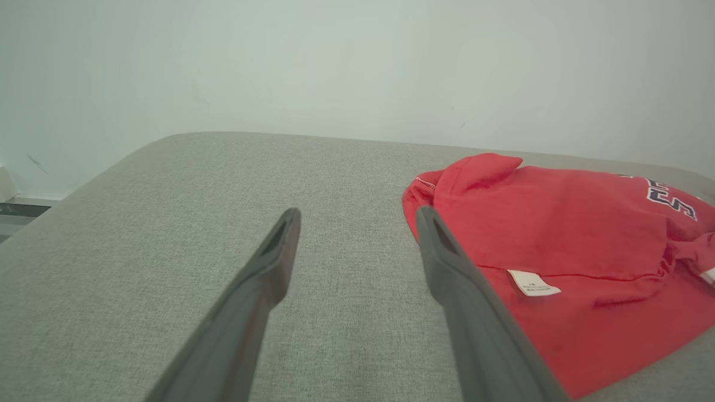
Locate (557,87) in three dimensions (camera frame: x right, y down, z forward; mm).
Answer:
(435, -248, 620)

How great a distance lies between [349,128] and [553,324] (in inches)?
21.45

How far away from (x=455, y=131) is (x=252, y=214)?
533mm

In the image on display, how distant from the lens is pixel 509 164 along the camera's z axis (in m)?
0.334

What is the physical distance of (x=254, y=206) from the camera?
0.958 feet

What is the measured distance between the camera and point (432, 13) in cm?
55.0

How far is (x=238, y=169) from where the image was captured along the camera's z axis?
1.168 ft

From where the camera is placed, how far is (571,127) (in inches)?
26.09

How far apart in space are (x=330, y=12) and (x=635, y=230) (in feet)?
1.871

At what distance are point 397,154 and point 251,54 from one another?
1.248 feet

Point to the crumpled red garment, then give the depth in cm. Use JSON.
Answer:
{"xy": [569, 220], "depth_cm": 27.1}

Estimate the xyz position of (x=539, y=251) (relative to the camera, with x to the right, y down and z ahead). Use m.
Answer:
(0.161, 0.045, 0.250)

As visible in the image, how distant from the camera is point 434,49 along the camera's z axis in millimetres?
580

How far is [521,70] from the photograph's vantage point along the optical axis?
0.602 metres

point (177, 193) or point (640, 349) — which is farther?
point (177, 193)

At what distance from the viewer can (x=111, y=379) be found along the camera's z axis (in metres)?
0.162

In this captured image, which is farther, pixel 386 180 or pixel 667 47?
pixel 667 47
